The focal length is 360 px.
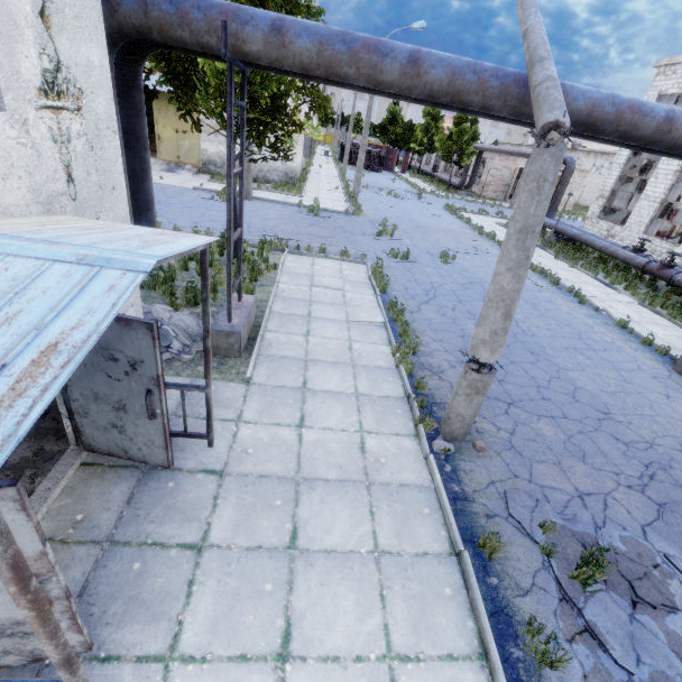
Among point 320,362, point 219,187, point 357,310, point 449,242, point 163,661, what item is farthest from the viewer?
point 219,187

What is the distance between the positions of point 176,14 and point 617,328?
14.4 meters

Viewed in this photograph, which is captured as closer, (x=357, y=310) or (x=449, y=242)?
(x=357, y=310)

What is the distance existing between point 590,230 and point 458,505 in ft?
98.0

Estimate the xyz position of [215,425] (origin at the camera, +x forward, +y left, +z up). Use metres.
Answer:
(5.59, 1.94, -1.32)

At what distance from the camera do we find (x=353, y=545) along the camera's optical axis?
429cm

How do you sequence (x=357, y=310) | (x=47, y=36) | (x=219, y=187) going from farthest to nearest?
1. (x=219, y=187)
2. (x=357, y=310)
3. (x=47, y=36)

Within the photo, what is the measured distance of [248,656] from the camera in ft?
10.7

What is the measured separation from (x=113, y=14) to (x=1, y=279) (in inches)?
187

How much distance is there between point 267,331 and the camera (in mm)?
8298

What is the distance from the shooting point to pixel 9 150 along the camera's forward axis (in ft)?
10.2

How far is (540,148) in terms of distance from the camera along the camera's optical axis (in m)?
4.51

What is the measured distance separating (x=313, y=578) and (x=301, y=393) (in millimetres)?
3172

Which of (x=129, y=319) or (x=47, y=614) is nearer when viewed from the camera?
(x=47, y=614)

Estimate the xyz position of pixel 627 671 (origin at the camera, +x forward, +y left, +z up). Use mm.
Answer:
(3565, -2921, -3367)

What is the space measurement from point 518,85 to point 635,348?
9.60m

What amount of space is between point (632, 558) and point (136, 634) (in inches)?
235

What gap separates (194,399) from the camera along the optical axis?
6.01 m

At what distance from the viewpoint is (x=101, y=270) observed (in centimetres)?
218

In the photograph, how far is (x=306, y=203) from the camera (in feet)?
73.0

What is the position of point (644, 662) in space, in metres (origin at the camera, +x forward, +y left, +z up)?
(3.69, -3.20, -3.39)

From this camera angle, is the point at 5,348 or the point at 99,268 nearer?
the point at 5,348

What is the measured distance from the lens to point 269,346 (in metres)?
7.79
